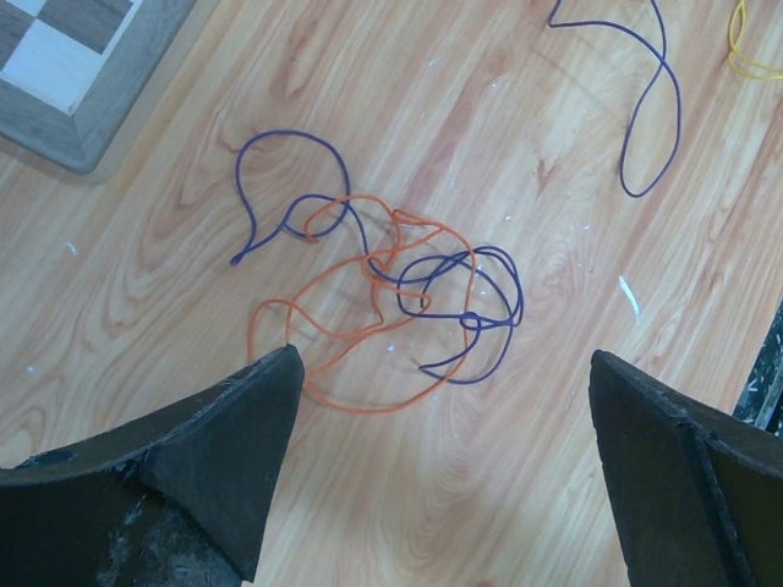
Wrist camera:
Would you say the small white scrap @ (623, 284) is less than 40 cm from the gripper's fingertips?

Yes.

